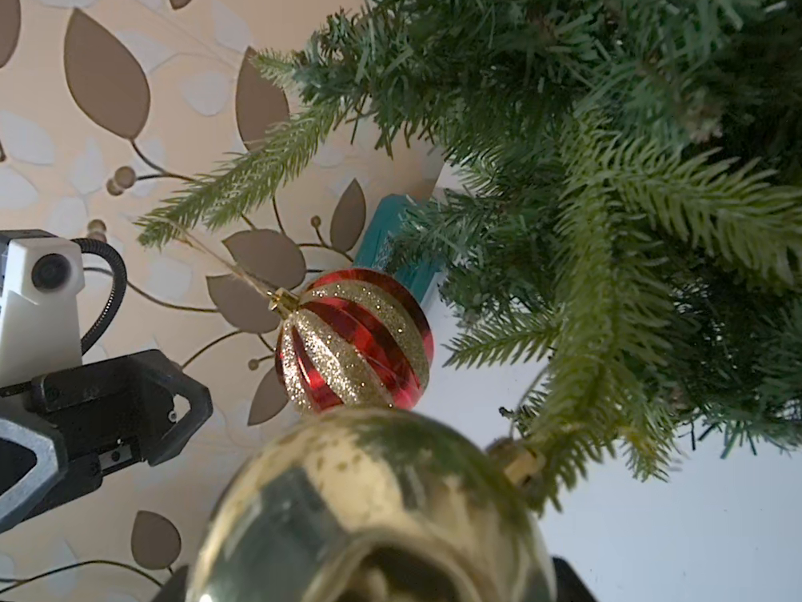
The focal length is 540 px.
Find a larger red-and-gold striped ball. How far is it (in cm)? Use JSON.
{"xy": [353, 351], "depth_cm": 23.1}
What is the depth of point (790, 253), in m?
0.137
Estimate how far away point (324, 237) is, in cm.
87.7
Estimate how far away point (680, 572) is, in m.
0.359
